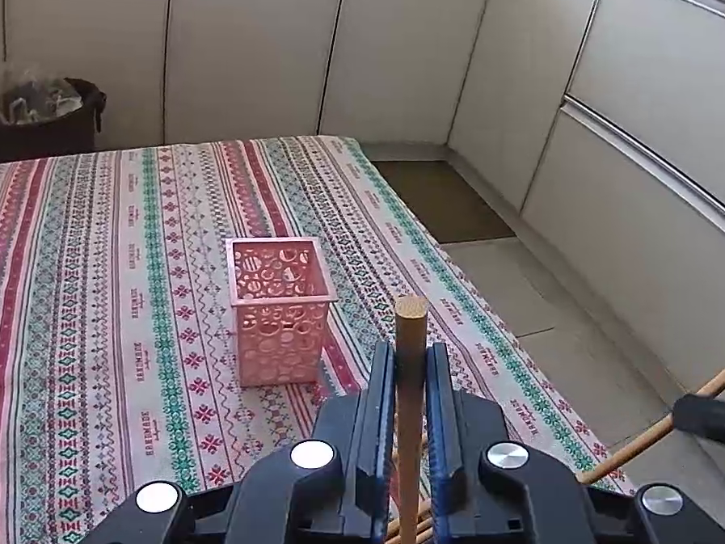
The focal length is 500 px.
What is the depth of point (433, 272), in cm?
57.6
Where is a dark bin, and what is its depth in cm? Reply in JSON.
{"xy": [70, 132], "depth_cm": 75.7}
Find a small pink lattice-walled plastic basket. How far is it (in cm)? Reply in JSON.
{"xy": [290, 322], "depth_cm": 36.3}
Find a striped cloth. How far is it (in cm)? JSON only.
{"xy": [74, 356], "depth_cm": 34.9}
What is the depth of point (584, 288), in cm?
107.8
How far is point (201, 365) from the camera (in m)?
0.392
